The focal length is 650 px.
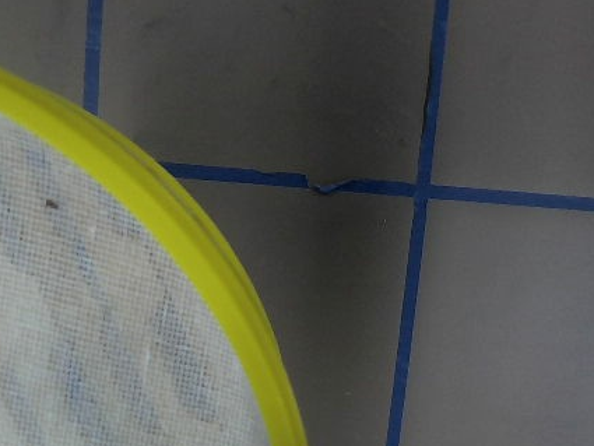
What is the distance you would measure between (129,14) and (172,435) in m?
0.337

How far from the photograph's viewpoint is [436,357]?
485 millimetres

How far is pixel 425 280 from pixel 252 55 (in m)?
0.201

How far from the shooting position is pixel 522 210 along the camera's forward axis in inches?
19.18

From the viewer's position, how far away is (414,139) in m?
0.469

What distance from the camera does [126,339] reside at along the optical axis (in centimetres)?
16.5

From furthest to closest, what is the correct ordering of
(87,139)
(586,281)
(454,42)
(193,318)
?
(586,281) > (454,42) > (193,318) > (87,139)

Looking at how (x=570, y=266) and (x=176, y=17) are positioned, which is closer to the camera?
(x=176, y=17)

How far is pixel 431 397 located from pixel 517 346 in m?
0.075

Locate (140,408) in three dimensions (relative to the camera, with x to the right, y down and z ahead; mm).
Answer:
(-42, 50, 169)

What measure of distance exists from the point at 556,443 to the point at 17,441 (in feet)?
1.462

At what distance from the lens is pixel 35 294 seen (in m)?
0.167

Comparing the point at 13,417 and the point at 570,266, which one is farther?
the point at 570,266

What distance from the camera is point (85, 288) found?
0.536 ft

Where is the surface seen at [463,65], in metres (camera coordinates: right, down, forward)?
(0.115, -0.109, 0.472)

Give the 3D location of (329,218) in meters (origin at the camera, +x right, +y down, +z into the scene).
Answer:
(0.022, -0.003, 0.463)

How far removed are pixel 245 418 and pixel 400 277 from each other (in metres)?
0.336

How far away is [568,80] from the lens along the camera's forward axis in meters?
0.486

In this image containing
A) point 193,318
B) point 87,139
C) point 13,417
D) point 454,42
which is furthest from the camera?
point 454,42

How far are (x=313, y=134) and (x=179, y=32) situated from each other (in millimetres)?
113

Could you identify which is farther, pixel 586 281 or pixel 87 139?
pixel 586 281

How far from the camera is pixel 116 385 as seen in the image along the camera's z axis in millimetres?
170

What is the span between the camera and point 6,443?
177 millimetres
